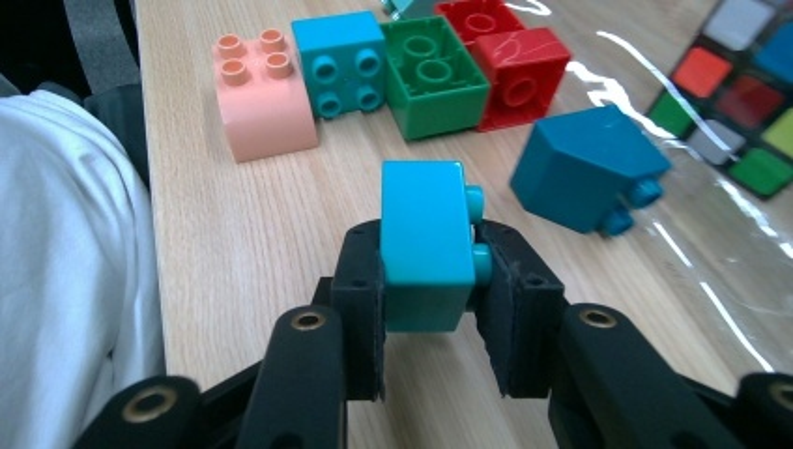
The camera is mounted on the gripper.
Input: Based on this photo, what's the distance between the red brick seen at (509, 60) and the blue brick seen at (345, 60)?
a) 14 mm
b) 28 mm
c) 124 mm
d) 59 mm
Output: d
Input: Grasp planning: width of the dark blue wedge seen at (588, 167)?
a) 21 mm
b) 42 mm
Output: b
Input: In the actual world, the pink brick seen at (262, 94) is how far from the dark blue wedge seen at (588, 167)?
a) 189 mm
b) 113 mm
c) 68 mm
d) 317 mm
Output: b
